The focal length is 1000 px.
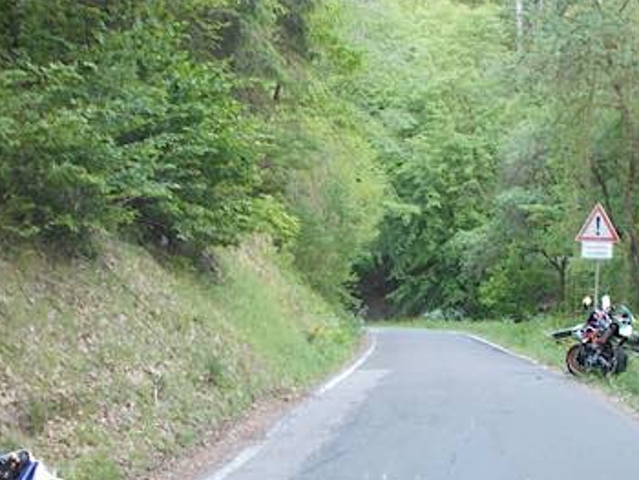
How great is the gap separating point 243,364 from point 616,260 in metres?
19.3

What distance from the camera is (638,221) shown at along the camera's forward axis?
93.6 ft

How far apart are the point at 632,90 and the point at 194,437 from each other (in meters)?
16.8

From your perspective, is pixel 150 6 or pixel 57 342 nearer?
pixel 57 342

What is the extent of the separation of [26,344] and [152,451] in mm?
1631

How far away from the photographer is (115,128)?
1206 centimetres

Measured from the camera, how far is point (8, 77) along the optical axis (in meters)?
11.2

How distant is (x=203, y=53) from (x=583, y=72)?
10.6m

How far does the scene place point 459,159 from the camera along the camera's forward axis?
2076 inches

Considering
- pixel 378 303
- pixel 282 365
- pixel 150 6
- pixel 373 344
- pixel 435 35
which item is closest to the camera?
pixel 150 6

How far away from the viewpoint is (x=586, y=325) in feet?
59.7

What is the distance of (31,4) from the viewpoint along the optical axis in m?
13.1

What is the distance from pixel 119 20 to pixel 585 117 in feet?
48.1

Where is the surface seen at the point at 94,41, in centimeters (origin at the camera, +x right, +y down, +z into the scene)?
(-308, -271, 1403)

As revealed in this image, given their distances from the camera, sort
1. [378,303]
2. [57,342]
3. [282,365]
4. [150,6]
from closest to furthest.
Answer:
[57,342] < [150,6] < [282,365] < [378,303]

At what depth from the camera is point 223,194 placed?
1661 cm

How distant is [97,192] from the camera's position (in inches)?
472

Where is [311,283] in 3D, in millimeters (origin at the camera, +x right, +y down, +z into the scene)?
(-273, 1501, 33894)

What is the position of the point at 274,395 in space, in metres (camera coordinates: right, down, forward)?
(-0.71, 2.47, 15.84)

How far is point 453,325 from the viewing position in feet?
165

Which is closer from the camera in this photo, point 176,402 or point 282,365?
point 176,402

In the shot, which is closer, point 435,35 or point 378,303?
point 435,35

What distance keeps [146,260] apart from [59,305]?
4623mm
